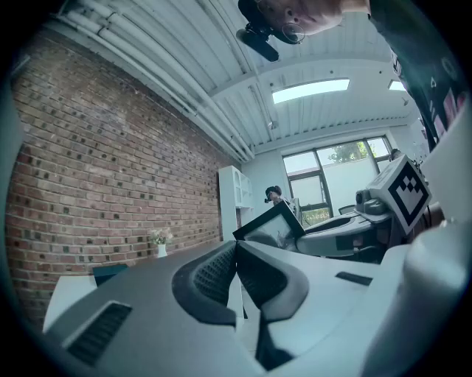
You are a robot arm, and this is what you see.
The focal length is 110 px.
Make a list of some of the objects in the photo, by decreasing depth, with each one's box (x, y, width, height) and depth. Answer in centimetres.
white shelf cabinet: [219, 166, 35, 75]; 178.5 cm
black headset: [264, 186, 13, 17]; 173.2 cm
white flower vase: [157, 244, 10, 14]; 69.1 cm

